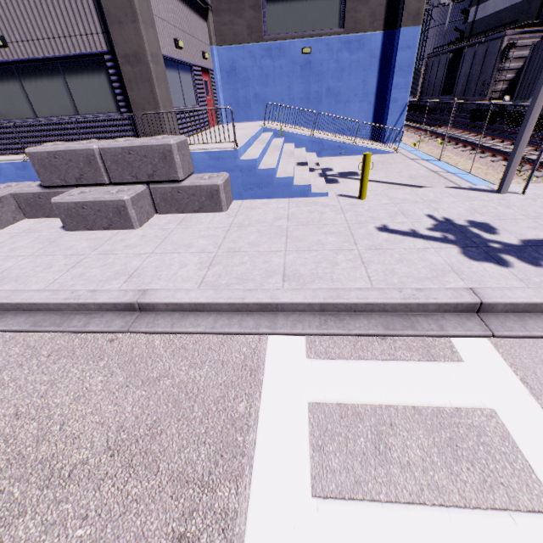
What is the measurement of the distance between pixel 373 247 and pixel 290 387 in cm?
326

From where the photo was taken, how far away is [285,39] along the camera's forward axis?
13.8 metres

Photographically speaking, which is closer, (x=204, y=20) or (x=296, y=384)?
(x=296, y=384)

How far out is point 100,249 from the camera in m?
5.87

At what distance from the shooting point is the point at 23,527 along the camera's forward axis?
86.7 inches

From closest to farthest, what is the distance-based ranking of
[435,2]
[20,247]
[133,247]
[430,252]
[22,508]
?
[22,508], [430,252], [133,247], [20,247], [435,2]

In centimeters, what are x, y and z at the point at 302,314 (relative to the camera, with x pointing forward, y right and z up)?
(403, 46, -64)

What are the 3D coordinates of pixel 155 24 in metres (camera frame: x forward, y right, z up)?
(8.42, -3.59, 7.67)

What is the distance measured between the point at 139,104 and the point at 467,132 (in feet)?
57.3

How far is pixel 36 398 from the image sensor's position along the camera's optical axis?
3.20 m

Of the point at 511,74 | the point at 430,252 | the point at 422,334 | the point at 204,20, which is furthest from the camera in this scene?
the point at 511,74

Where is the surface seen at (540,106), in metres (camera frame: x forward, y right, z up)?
(6.14, 6.10, 3.73)

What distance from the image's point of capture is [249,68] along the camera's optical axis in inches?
571

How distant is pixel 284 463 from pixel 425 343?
7.56 feet

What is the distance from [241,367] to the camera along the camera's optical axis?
338 cm

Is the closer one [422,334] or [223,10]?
[422,334]

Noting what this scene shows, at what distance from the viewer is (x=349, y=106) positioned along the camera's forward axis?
15.1 metres

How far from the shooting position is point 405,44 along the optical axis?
13.1 m

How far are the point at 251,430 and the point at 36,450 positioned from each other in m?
2.14

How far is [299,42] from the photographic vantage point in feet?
45.2

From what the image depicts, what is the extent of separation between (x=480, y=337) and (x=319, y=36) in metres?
16.2

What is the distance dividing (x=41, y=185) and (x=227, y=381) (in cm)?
846

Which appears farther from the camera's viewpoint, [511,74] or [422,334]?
[511,74]
